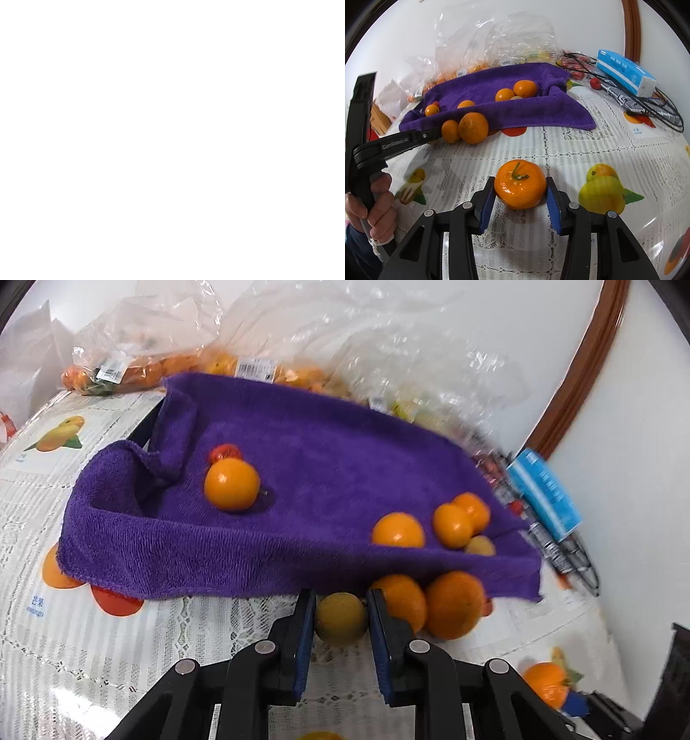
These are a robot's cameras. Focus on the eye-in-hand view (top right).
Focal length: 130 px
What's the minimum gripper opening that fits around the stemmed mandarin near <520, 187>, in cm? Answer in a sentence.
The stemmed mandarin near <520, 187> is approximately 4 centimeters in width.
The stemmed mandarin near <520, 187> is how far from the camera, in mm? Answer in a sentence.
The stemmed mandarin near <520, 187> is at a depth of 93 millimeters.
